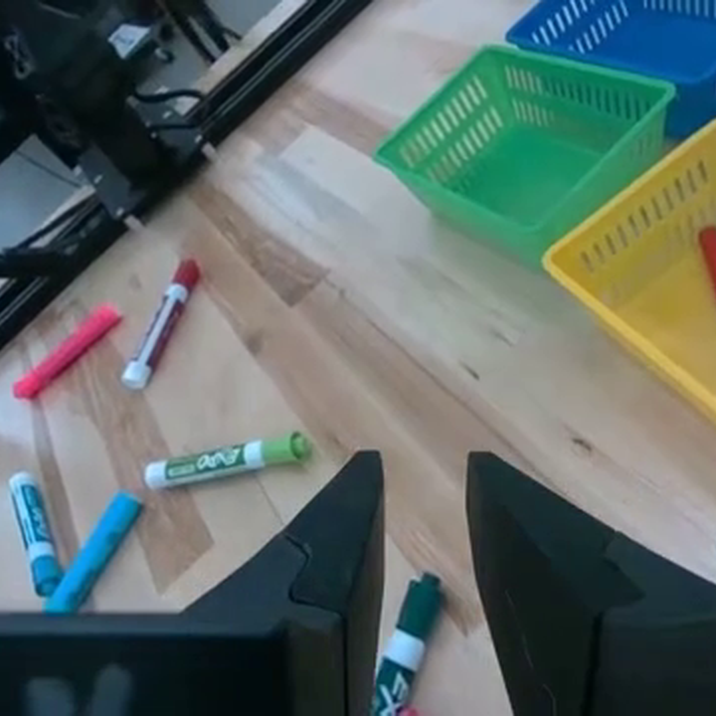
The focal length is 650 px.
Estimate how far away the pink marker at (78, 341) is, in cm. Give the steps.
Physical size ≈ 11.6 cm
Edge pixels: (19, 396), (114, 309)
Size in the image = √((114 - 19)² + (396 - 309)²) = 129 px
Depth = focal length × physical size / size in the image = 650 × 11.6 / 129 = 58.4 cm
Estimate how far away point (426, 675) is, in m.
0.289
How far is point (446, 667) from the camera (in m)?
0.287
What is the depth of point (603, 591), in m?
0.061
